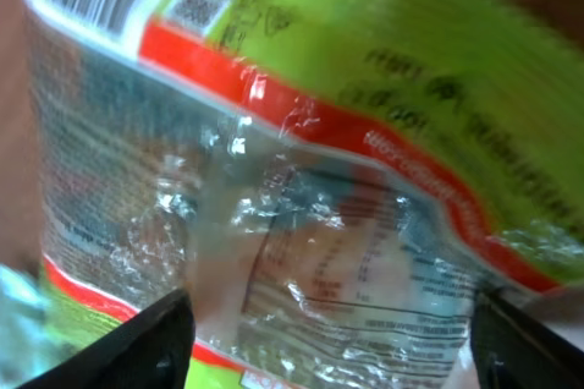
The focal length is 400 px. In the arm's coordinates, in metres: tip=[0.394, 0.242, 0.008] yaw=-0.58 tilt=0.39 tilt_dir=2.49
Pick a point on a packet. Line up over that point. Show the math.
Packet: at (343, 152)
Where the gripper would land: (335, 303)
Offset right in the image: about 0.002 m
Offset up in the image: about 0.039 m
Image right, in the arm's axes = (cos(yaw), sin(yaw)) = (cos(-0.58), sin(-0.58)) = (0.836, -0.548)
Image up, in the arm's axes = (-sin(yaw), cos(yaw)) = (0.548, 0.836)
Move = offset right * image right + offset up * image up = 0.002 * (0.836, -0.548) + 0.039 * (0.548, 0.836) = (0.023, 0.032) m
New position = tip + move = (0.394, 0.242) + (0.023, 0.032) = (0.417, 0.274) m
Length of the move = sqrt(0.023^2 + 0.032^2) = 0.039 m
Lined up before the move (within 0.02 m)? 0.039 >= 0.02, so no
